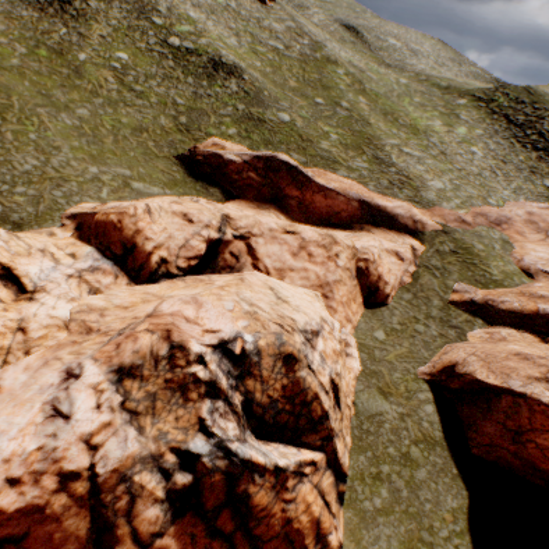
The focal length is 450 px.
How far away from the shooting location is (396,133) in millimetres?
44866

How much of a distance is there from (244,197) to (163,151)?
7.00 m

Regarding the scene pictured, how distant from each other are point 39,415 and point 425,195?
108 ft

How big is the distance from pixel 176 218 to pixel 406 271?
49.7ft

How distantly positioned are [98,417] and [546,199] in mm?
45639

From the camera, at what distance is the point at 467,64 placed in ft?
279

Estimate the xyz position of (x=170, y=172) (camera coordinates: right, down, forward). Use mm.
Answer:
(-7284, -6924, 31318)

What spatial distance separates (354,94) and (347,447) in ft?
130

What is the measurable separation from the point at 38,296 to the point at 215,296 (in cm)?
766

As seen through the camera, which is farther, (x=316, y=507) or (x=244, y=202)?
(x=244, y=202)

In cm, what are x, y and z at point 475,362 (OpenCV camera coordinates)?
(1004, 458, 2309)

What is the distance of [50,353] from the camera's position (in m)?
16.2

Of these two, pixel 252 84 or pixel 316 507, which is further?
pixel 252 84

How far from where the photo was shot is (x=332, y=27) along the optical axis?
7669cm

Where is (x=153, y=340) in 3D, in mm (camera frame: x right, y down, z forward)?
(-4117, 2281, 14671)

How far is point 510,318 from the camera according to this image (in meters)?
28.0

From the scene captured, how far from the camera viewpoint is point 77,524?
11.3 meters

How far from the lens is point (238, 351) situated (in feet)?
49.3

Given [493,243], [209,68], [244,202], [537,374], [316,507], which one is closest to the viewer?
[316,507]

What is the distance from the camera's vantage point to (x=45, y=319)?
17250mm

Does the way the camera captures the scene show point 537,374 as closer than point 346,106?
Yes

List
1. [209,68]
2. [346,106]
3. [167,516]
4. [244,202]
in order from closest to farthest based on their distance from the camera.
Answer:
[167,516], [244,202], [209,68], [346,106]

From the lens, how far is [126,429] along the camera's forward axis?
1274cm
